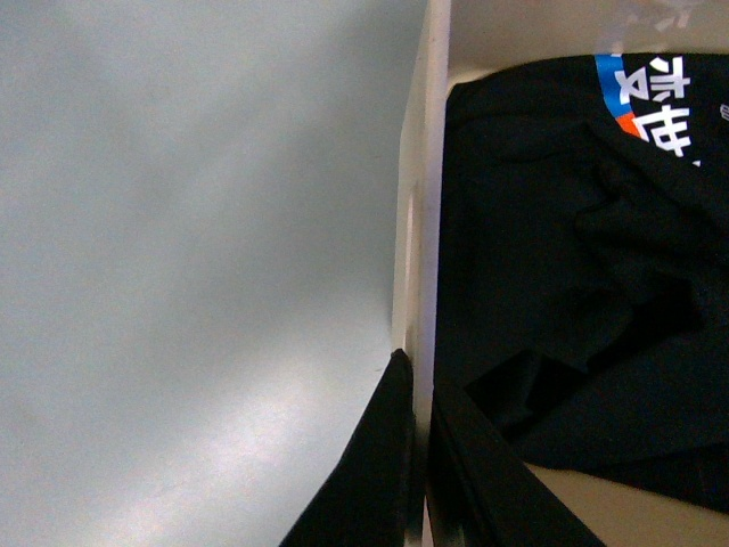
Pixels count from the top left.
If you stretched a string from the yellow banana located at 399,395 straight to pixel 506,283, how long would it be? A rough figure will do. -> Not in frame
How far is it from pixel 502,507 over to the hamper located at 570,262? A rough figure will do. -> 23 cm
